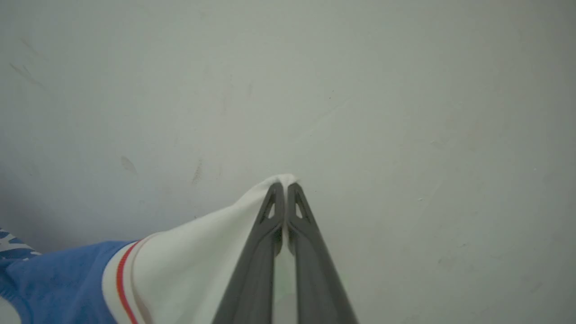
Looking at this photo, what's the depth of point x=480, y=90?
17.3 cm
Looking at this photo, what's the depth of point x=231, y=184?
19.7 cm
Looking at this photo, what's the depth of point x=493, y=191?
20.4 cm
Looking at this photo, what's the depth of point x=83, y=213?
20.7 cm
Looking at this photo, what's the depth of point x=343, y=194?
20.2 cm
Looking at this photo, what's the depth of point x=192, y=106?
17.3 cm
